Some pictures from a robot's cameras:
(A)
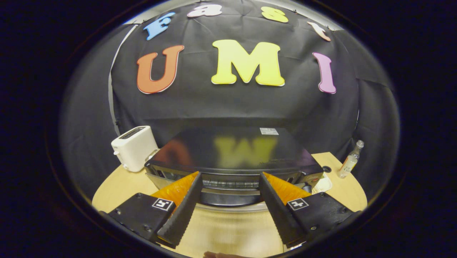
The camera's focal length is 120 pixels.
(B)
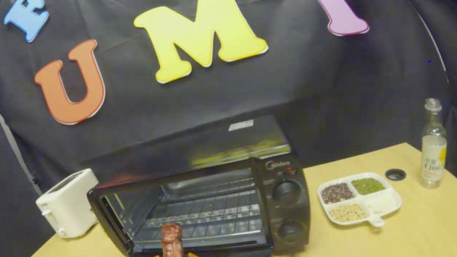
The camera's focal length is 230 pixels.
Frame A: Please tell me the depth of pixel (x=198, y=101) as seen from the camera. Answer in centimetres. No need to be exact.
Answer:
50
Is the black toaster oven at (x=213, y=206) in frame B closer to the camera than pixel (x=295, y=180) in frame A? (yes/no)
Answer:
No
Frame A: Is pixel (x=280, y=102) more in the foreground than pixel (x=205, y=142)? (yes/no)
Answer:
No
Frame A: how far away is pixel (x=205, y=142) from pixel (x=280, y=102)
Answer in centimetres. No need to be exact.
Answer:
43
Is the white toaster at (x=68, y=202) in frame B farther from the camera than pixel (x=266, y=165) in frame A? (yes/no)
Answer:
Yes
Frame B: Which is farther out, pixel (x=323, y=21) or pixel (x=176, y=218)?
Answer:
pixel (x=323, y=21)
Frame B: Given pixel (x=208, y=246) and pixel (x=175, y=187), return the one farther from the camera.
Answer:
pixel (x=175, y=187)
